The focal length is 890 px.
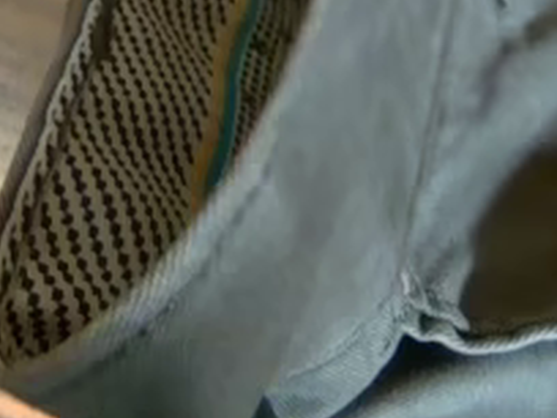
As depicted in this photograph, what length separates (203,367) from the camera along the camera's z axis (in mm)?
92

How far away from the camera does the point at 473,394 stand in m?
0.260

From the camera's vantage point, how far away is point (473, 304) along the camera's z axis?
26.0 centimetres

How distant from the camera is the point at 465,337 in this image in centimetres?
25.5

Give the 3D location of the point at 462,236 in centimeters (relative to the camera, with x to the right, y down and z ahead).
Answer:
(5.1, 0.7, 26.0)

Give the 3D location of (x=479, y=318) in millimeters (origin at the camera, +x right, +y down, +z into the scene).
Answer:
(55, 30, 259)

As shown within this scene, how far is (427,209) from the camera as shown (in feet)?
0.822

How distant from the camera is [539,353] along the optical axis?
0.265 m

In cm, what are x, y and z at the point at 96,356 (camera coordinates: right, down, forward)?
(-1.8, 1.4, 8.6)

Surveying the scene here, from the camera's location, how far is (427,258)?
0.254 metres

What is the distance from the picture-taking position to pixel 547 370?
26.7 cm

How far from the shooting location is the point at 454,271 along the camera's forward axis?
259 millimetres
